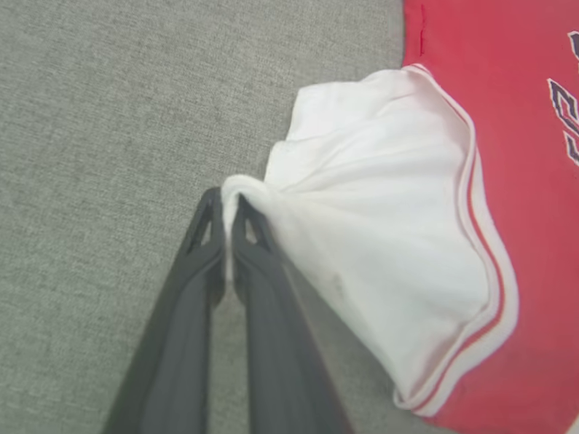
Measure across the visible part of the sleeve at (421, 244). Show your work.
True size ≈ 11.8 cm
Edge pixels: (291, 118), (493, 314)
Size in pixels = sqrt((493 - 291)^2 + (314 - 118)^2) = 281 px
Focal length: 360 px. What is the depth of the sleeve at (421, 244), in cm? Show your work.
Depth = focal length * true size / size in pixels = 360 * 11.8 / 281 = 15.1 cm
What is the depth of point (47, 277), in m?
0.126
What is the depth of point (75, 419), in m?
0.114
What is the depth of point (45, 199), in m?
0.134
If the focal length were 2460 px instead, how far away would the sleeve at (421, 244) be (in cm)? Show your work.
Depth = focal length * true size / size in pixels = 2460 * 11.8 / 281 = 103.3 cm
